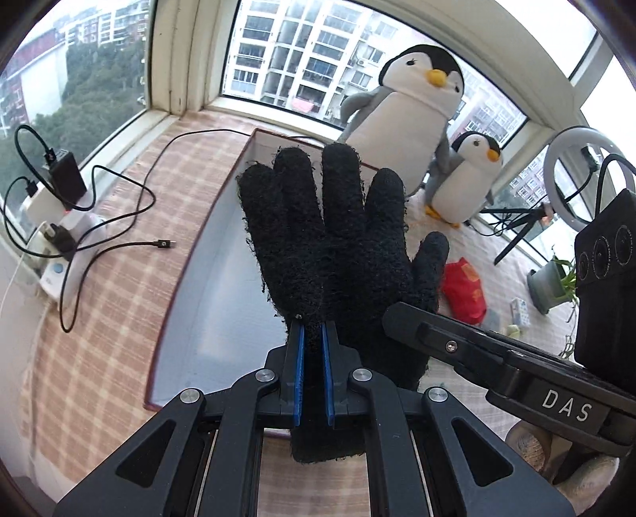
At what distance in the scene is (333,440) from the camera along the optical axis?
10.5 centimetres

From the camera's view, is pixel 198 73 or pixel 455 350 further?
pixel 198 73

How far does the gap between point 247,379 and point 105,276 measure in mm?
270

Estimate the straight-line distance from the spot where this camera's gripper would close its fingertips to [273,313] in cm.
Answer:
14.7

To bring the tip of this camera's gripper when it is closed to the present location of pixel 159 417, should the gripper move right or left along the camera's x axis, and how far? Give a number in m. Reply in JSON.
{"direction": "left", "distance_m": 0.046}

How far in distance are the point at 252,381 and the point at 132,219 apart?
0.308 meters

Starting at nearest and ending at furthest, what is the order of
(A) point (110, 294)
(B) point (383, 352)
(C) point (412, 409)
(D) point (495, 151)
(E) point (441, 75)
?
(C) point (412, 409)
(B) point (383, 352)
(A) point (110, 294)
(E) point (441, 75)
(D) point (495, 151)

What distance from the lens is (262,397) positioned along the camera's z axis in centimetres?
7.2

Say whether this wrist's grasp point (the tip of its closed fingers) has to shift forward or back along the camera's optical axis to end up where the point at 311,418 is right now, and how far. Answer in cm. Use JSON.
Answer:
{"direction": "back", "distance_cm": 1.9}

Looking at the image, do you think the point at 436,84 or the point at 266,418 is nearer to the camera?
the point at 266,418

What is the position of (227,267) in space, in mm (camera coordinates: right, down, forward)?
(-101, 4, 276)

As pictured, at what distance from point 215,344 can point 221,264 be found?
0.311ft

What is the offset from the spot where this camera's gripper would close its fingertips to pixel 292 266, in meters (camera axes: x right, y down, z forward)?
(-0.010, -0.034, -0.007)

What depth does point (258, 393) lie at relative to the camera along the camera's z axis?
0.070m

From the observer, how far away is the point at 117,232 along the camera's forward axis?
0.802 feet

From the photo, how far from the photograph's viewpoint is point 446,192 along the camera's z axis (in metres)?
0.415

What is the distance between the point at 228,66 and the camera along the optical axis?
0.366 meters

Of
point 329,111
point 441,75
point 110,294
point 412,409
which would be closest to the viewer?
point 412,409

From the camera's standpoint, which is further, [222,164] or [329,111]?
[329,111]

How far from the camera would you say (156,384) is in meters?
0.124

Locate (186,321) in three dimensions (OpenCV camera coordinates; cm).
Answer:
(-11.5, 5.2, 19.6)

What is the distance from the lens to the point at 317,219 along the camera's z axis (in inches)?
5.42

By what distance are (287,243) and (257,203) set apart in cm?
2.6

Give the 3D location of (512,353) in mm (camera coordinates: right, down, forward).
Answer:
(65, 29, 55)

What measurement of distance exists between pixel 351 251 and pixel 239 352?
0.174 meters

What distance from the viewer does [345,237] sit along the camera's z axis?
0.138 metres

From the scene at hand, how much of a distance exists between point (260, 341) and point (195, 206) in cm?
20.2
